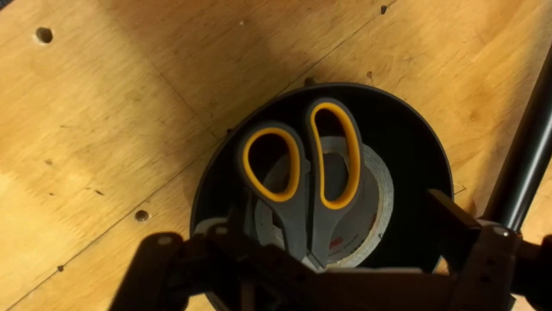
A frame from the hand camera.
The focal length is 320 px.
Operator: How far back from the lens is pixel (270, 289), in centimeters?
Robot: 8.6
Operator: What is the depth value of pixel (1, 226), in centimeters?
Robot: 21.9
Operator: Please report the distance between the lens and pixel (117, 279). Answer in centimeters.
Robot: 24.5
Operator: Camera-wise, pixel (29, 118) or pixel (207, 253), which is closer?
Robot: pixel (207, 253)
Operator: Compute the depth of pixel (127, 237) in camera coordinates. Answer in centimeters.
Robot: 23.9
